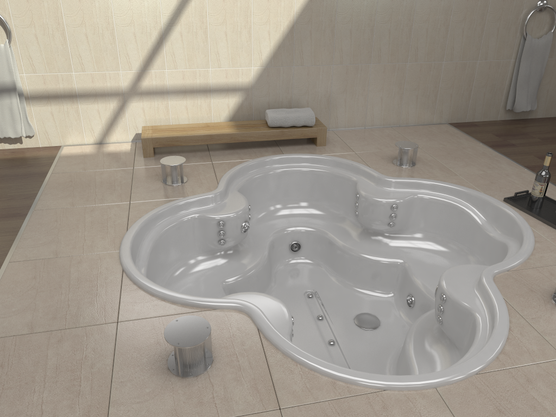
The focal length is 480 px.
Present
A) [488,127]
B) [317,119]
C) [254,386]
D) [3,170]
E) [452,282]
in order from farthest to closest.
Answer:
[488,127] > [317,119] > [3,170] > [452,282] > [254,386]

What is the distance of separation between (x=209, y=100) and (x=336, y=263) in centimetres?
149

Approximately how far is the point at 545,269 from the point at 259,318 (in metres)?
1.30

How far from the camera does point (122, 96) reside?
3349 millimetres

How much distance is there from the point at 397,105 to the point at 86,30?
91.9 inches

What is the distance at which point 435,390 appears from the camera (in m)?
1.51

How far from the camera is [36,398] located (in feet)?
4.80

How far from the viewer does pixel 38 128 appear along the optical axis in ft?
10.9

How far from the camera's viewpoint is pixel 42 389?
1494 mm

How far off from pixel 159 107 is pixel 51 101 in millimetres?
711

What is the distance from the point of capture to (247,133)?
3.31m

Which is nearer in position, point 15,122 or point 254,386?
point 254,386

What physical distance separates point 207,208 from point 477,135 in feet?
7.50

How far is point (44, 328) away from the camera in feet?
5.70

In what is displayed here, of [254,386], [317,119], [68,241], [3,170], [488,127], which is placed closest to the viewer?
[254,386]

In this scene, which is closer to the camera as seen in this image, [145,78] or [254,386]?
[254,386]

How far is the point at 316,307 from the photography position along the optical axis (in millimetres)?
2884

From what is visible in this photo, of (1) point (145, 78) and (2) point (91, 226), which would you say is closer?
(2) point (91, 226)

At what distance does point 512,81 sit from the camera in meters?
3.93

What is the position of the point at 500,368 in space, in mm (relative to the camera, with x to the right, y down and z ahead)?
(738, 533, 1598)

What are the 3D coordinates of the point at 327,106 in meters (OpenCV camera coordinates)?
(0.38, -0.79, 3.71)

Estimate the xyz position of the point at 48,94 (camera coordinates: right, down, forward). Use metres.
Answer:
(-1.55, -0.76, 3.24)

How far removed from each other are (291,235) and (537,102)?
8.40 ft
